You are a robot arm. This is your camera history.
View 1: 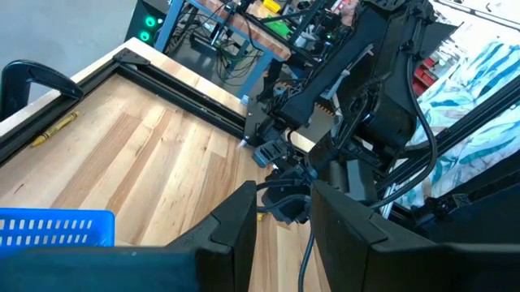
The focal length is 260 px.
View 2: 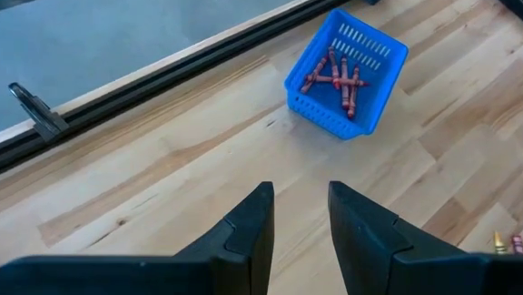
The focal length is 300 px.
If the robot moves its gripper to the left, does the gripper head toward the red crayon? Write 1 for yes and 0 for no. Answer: 0
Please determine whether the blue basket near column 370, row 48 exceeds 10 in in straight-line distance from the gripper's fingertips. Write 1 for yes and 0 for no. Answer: 1
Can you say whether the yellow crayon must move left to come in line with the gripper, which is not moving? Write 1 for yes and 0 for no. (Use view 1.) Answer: 0
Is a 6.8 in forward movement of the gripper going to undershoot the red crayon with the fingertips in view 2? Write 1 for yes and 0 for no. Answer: 1
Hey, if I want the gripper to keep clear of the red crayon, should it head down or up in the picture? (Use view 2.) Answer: down
